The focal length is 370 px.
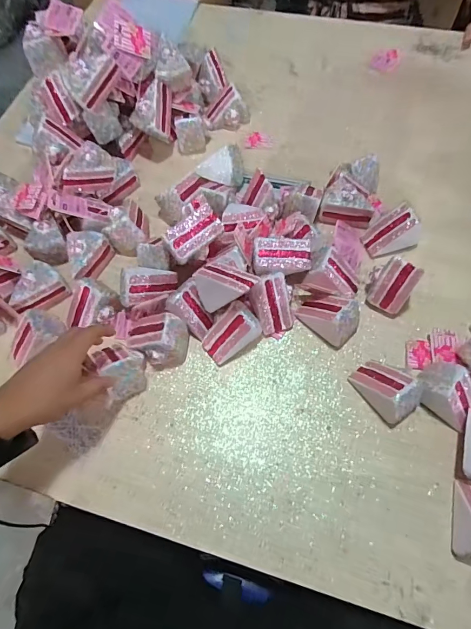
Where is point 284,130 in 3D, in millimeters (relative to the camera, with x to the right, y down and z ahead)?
(102, -380, 779)

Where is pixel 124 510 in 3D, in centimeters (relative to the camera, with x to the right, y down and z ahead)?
(-14.7, 26.1, 47.2)

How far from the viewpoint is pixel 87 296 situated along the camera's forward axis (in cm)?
56.2

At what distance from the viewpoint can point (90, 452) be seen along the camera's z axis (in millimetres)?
507

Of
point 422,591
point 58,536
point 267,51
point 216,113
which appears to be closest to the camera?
point 422,591

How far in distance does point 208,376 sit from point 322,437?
0.619 feet

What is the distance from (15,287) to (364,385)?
547mm

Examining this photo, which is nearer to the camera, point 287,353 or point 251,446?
point 251,446

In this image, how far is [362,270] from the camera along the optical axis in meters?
0.625

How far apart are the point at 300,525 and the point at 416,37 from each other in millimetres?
1084

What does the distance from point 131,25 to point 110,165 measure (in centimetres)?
23.0

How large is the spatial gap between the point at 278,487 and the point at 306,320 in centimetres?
25.3

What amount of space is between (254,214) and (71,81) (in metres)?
0.358

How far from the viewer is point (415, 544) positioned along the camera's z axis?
1.471ft

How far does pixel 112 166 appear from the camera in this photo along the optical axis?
2.049 ft

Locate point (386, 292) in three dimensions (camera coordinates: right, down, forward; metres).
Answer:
(0.230, -0.032, 0.561)

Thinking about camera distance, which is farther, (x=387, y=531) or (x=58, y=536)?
(x=58, y=536)

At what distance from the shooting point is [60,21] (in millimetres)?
642

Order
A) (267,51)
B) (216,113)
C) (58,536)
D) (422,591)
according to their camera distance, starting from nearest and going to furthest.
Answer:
(422,591), (58,536), (216,113), (267,51)

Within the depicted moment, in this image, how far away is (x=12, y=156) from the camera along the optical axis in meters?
0.810

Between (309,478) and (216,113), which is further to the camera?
(216,113)

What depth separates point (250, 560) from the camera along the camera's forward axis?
1.450 ft

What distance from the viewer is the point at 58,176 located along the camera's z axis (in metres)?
0.595
